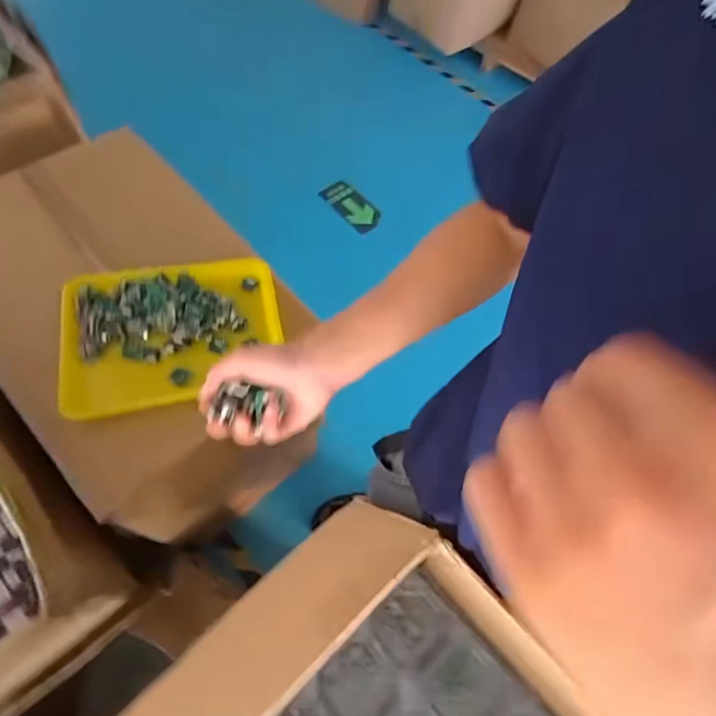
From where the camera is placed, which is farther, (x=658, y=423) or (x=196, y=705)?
(x=196, y=705)

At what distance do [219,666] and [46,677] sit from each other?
497 millimetres

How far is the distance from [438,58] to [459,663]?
8.455 ft

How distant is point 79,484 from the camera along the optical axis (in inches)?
24.19

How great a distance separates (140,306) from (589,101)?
2.211 ft

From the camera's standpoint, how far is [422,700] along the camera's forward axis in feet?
1.510

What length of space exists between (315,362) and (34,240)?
2.171 ft

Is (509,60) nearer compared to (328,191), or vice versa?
(328,191)

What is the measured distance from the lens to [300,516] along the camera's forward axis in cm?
128.4

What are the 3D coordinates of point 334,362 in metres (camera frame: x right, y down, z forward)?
(-0.022, 0.004, 0.426)

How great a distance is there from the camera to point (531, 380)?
0.269m

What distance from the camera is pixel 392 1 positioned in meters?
2.315

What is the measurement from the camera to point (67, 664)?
0.734m

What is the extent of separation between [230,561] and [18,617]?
55.8 cm

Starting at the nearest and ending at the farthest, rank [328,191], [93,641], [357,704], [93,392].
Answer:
[357,704] < [93,392] < [93,641] < [328,191]

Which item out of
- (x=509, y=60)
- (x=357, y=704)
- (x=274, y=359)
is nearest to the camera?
(x=274, y=359)

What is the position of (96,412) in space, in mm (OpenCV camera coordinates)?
(-374, 78, 649)

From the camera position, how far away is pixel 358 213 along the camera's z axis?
1840 millimetres

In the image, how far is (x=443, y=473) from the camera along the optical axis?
429 millimetres

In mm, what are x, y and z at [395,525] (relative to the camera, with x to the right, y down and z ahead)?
(38, 170, 458)

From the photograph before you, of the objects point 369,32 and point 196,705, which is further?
point 369,32

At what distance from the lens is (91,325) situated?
2.291 feet

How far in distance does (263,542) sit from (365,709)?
86.5 cm
